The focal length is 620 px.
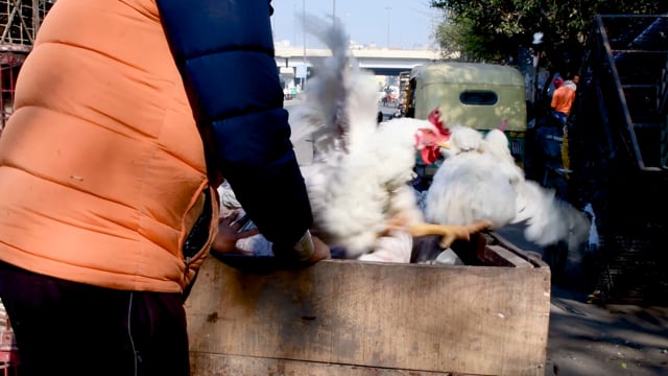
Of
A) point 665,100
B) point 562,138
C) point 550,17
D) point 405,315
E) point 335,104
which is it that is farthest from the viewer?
point 550,17

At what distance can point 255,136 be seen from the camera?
67.8 inches

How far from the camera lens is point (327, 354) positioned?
2150 mm

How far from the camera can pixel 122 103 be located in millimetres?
1700

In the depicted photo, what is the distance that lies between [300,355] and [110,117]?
1.04 m

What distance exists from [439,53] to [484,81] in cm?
2878

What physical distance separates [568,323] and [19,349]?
15.5ft

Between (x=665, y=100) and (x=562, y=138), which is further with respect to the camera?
(x=562, y=138)

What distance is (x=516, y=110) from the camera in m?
11.1

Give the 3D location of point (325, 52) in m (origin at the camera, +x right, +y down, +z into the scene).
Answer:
(-0.04, -0.67, 3.08)

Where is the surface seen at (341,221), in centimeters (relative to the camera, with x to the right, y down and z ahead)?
(4, 17, 305)

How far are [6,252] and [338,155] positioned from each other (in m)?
1.81

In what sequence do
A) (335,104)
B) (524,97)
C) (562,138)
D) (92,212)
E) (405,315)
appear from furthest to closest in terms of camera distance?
(524,97) > (562,138) > (335,104) > (405,315) > (92,212)

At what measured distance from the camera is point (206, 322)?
2.22 meters

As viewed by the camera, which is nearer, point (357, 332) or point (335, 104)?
point (357, 332)

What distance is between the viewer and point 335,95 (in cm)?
311

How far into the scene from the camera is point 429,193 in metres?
3.94

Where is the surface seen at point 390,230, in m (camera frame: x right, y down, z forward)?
(0.29, 0.22, 3.20)

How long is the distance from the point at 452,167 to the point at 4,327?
2691 millimetres

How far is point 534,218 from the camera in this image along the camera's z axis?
14.3 ft

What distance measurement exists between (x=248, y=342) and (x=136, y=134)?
0.88m

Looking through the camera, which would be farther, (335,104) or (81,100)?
(335,104)

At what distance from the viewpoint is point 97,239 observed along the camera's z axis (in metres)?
1.67
